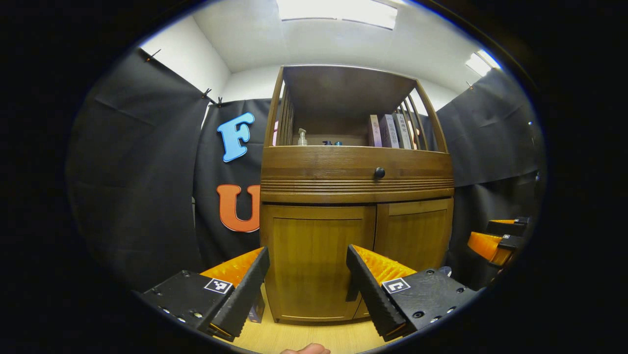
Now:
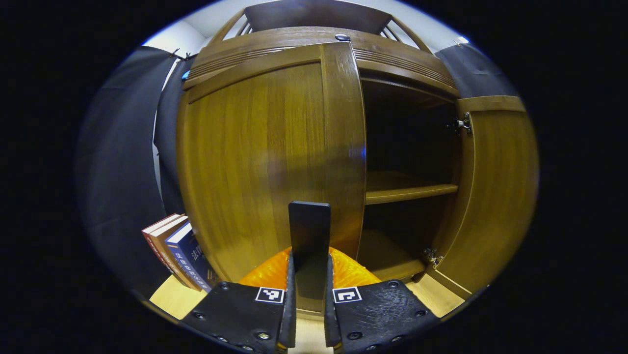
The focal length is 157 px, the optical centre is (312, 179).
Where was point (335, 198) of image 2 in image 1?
hidden
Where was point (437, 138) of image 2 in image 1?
hidden
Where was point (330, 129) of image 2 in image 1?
hidden
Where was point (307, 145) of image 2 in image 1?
hidden
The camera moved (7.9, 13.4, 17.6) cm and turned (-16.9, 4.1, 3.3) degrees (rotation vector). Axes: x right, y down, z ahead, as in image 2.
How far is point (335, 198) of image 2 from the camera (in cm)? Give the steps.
Same point in image 1: hidden, so can't triangulate
Depth by eye ~ 14.4 cm
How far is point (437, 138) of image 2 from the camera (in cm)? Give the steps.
Same point in image 1: hidden, so can't triangulate
Depth by eye ~ 27.6 cm
